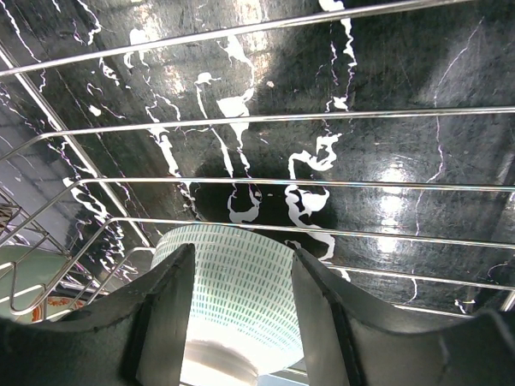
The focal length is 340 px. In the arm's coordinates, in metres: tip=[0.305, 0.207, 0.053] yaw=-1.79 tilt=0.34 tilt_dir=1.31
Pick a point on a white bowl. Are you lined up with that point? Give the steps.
White bowl: at (244, 334)
Going straight down, the gripper lands at: (269, 184)
Gap right in the image ≈ 0.008 m, ignoring height (the point only appears left of the landing spot because of the viewpoint)
Gap up in the image ≈ -0.038 m
Image right, in the arm's axes = (cos(yaw), sin(yaw)) = (cos(-1.79), sin(-1.79)) = (-0.217, -0.976)
Image up, in the arm's axes = (-sin(yaw), cos(yaw)) = (0.976, -0.217)
Move = gap right * image right + gap up * image up = 0.008 * (-0.217, -0.976) + (-0.038) * (0.976, -0.217) = (-0.039, 0.000) m
New position = tip + move = (0.305, 0.207) + (-0.039, 0.000) = (0.266, 0.207) m
Length of the move = sqrt((-0.039)^2 + 0.000^2) = 0.039 m
Lined up (within 0.02 m)? 0.039 >= 0.02, so no
